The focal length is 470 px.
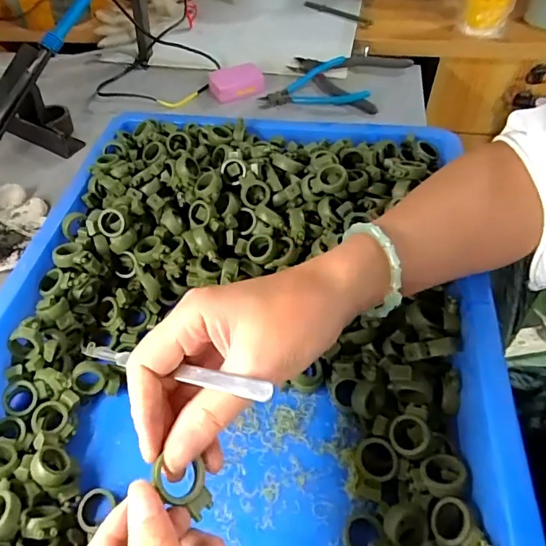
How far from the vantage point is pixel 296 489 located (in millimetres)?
352

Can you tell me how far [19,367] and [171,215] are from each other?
179mm

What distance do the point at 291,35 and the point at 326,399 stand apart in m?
0.66

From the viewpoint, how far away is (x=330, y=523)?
0.34 metres

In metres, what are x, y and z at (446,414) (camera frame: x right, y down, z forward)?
(0.118, 0.095, 0.369)

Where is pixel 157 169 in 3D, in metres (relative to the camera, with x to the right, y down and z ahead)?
(-0.113, -0.101, 0.433)

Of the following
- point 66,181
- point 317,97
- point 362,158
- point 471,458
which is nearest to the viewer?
point 471,458

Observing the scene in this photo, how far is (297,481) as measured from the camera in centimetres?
35.5

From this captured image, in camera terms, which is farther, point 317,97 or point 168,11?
point 168,11

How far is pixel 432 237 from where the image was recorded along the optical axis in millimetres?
314

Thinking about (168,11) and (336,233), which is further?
(168,11)

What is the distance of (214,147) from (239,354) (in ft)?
0.96

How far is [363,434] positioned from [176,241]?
0.711 feet

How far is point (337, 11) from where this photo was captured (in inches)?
32.52

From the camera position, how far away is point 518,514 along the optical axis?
0.29m

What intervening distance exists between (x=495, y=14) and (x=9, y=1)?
87.7 cm

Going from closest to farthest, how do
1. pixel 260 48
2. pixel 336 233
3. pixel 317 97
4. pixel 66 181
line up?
pixel 336 233
pixel 66 181
pixel 317 97
pixel 260 48

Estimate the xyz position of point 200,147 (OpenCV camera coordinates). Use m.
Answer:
(-0.077, -0.133, 0.471)

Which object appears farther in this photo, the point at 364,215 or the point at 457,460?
the point at 364,215

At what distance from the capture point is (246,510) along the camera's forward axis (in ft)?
1.12

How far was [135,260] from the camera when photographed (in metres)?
0.41

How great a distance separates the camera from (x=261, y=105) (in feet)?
2.16

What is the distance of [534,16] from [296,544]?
0.80 m
